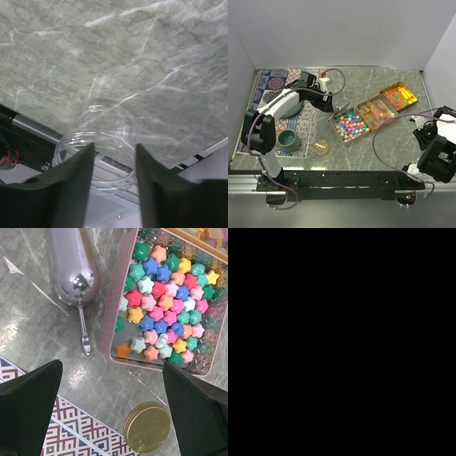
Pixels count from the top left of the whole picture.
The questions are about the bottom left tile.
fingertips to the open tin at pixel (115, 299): 11 centimetres
